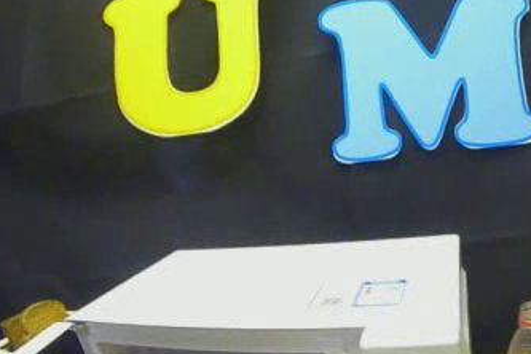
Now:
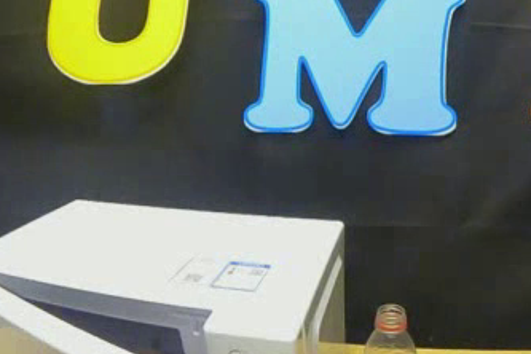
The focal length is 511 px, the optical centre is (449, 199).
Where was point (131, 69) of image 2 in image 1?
[212, 116]
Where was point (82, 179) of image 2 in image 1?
[175, 232]
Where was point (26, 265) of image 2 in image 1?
[140, 314]
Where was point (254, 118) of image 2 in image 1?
[343, 150]
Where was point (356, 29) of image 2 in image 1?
[430, 50]
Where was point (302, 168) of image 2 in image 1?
[398, 193]
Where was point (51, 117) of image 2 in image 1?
[132, 174]
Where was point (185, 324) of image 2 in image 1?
[333, 347]
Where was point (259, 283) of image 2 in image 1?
[400, 297]
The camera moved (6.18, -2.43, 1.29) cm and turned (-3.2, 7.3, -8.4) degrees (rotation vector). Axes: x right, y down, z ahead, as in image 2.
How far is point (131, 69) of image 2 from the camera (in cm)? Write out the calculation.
Same point in image 1: (212, 116)
Lens distortion: too large to triangulate
Depth ≈ 71.9 cm
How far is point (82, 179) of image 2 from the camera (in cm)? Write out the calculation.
Same point in image 1: (175, 232)
Lens distortion: too large to triangulate
Depth ≈ 74.3 cm
